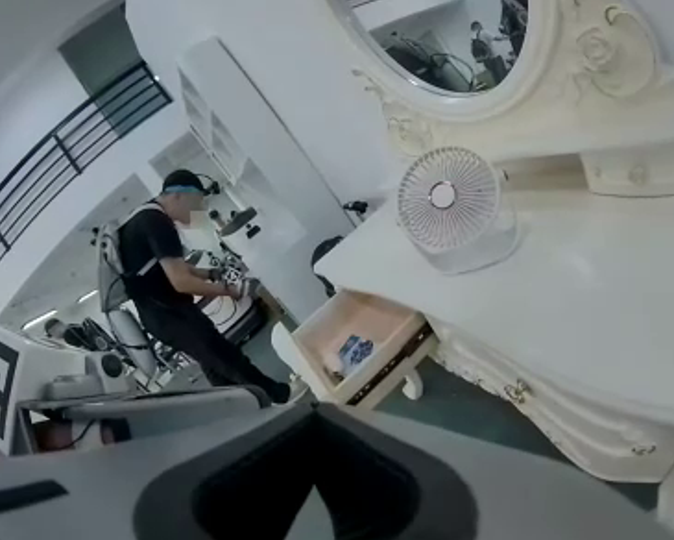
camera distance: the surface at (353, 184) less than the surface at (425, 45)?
no
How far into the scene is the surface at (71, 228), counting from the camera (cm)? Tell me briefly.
I'd say 303.8 cm.
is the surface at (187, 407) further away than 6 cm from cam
yes
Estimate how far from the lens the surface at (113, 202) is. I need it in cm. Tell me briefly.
Close to 329.8 cm.
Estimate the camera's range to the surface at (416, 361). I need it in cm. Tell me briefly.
The depth is 51.7 cm.
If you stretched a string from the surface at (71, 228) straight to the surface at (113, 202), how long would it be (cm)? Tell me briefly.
Close to 75.3 cm.
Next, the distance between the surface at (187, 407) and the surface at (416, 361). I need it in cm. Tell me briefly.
46.9 cm or so.
